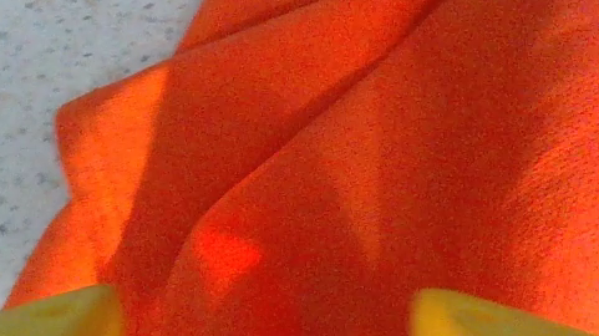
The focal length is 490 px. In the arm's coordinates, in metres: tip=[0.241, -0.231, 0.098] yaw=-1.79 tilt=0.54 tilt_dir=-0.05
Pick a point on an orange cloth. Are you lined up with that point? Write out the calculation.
Orange cloth: at (404, 100)
Going straight down, the gripper lands at: (283, 262)
Gap right in the picture ≈ 0.036 m
Gap up in the picture ≈ 0.049 m
Picture right, in the arm's axes = (cos(yaw), sin(yaw)) = (cos(-1.79), sin(-1.79)) = (-0.217, -0.976)
Picture up, in the arm's axes = (-sin(yaw), cos(yaw)) = (0.976, -0.217)
Move = gap right * picture right + gap up * picture up = 0.036 * (-0.217, -0.976) + 0.049 * (0.976, -0.217) = (0.040, -0.046) m
Goal = tip + move = (0.241, -0.231) + (0.040, -0.046) = (0.281, -0.277) m
Distance to move = sqrt(0.040^2 + (-0.046)^2) = 0.061 m
Lined up (within 0.02 m)? 0.061 >= 0.02, so no
